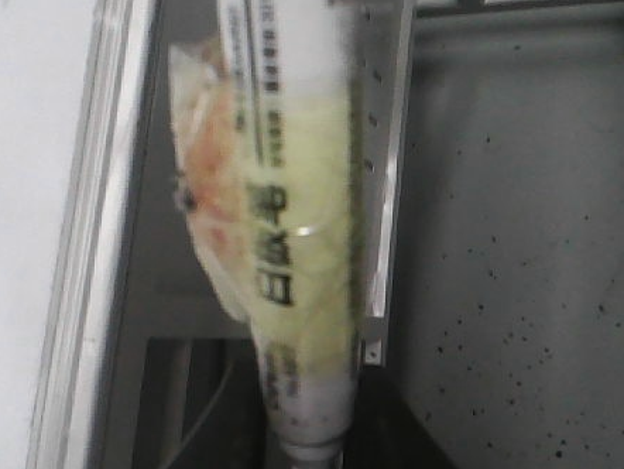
Operator: The spot at pixel (340, 355) is how far from the camera? (in centimeters)
Robot: The depth is 10 centimeters.
Operator: Next: the spot at pixel (43, 327) or the spot at pixel (270, 48), which is closer to the camera?
Robot: The spot at pixel (270, 48), it seems.
Operator: 200 centimeters — is the spot at pixel (475, 428) closer than that to the camera?
Robot: Yes.
Operator: How far is the spot at pixel (479, 389) from where the picture was taken? (in centimeters)
Robot: About 102 centimeters.
